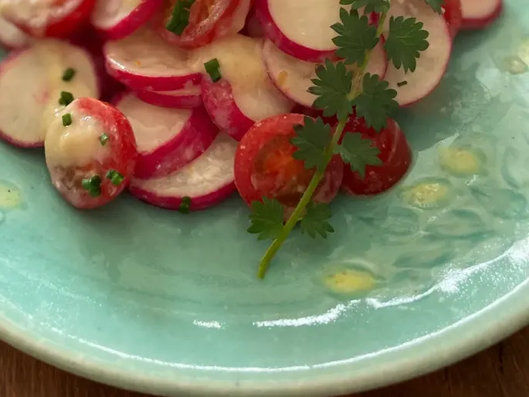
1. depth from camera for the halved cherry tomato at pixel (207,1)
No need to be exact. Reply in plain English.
I'd say 25 cm.
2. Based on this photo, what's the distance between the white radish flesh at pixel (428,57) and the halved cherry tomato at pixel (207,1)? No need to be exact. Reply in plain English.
I'd say 5 cm.
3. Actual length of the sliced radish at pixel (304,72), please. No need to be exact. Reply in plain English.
3 cm.
